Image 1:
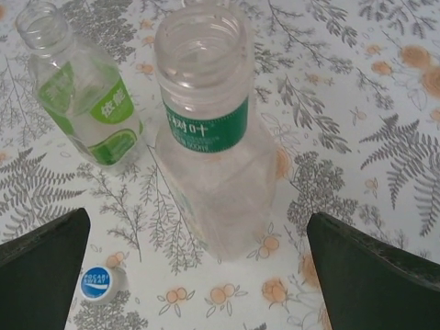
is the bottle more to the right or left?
left

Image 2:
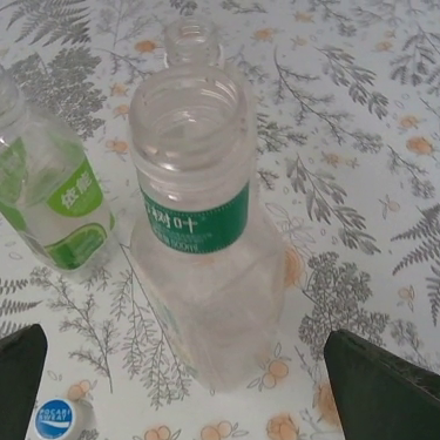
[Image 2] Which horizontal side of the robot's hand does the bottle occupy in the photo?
left

